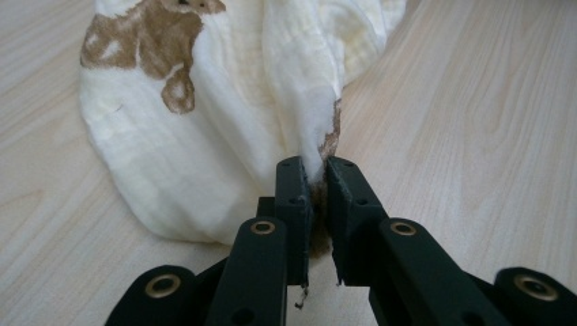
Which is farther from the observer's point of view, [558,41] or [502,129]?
[558,41]

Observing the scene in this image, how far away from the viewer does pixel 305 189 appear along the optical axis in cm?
8.5

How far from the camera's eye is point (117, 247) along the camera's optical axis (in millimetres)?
118

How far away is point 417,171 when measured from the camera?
14.8 centimetres

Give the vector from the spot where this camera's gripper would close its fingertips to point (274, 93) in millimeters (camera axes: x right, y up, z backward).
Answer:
(-16, 37, -13)

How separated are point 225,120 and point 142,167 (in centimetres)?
3.6

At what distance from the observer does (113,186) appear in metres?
0.12

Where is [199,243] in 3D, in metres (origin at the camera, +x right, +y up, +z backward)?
(-0.032, -0.029, -0.105)

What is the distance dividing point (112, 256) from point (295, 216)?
8.6cm

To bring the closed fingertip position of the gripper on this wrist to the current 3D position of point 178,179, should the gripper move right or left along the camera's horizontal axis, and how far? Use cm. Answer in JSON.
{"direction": "left", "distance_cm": 5.0}

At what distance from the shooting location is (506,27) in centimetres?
20.6

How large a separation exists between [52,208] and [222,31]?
0.11 m

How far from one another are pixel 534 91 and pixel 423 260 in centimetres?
18.7

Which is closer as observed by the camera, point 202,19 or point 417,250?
point 417,250

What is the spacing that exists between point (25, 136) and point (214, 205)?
102 millimetres

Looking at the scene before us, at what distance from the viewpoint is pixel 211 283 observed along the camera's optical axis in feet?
0.21

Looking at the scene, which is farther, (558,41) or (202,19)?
(558,41)

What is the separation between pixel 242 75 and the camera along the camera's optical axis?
14.5 cm

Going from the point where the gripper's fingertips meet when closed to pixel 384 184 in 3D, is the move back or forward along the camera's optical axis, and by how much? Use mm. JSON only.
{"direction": "forward", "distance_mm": 30}

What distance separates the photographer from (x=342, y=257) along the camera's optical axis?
7.8cm

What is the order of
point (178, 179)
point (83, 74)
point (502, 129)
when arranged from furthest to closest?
point (502, 129) > point (83, 74) > point (178, 179)

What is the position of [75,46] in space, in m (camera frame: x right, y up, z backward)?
(-0.115, 0.063, -0.158)

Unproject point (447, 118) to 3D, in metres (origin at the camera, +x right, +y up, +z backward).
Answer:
(0.089, 0.025, -0.165)

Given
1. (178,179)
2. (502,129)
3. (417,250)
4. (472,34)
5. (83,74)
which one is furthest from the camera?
(472,34)

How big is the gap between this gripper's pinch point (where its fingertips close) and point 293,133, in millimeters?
20

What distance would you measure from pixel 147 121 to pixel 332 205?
3.36 inches

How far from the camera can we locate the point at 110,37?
0.13 m
